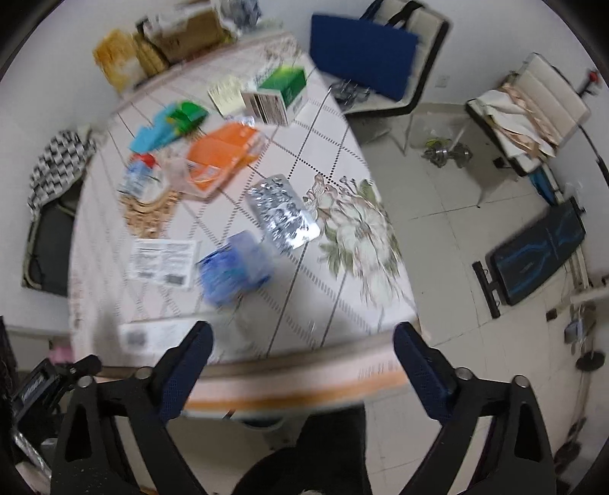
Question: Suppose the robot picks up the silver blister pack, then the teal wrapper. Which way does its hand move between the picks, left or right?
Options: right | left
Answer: left

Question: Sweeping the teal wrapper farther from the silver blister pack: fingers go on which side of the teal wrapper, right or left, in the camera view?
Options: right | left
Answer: right

